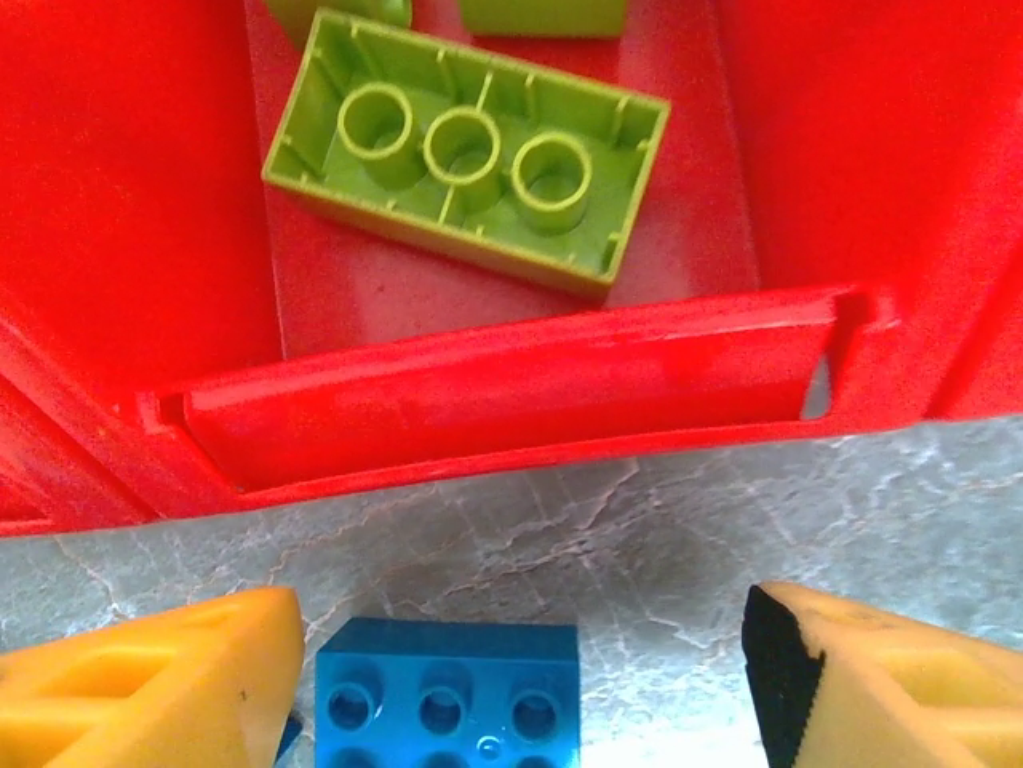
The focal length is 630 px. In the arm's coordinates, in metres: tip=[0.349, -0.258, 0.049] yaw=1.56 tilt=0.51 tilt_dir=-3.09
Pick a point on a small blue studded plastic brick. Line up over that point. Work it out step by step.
Small blue studded plastic brick: pixel (413, 695)
Going straight down, the gripper lands at: (520, 565)
Error right in the image ≈ -0.019 m
Error up in the image ≈ -0.018 m
Image right, in the arm's axes = (cos(yaw), sin(yaw)) = (cos(1.56), sin(1.56)) = (0.011, 1.000)
Image up, in the arm's axes = (-sin(yaw), cos(yaw)) = (-1.000, 0.011)
Move = error right × image right + error up × image up = -0.019 × (0.011, 1.000) + (-0.018) × (-1.000, 0.011) = (0.018, -0.019) m
Goal = tip + move = (0.349, -0.258) + (0.018, -0.019) = (0.367, -0.277) m
Length of the move = √(0.018² + (-0.019)²) = 0.026 m
Lined up already (within 0.02 m)? 0.026 ≥ 0.02, so no
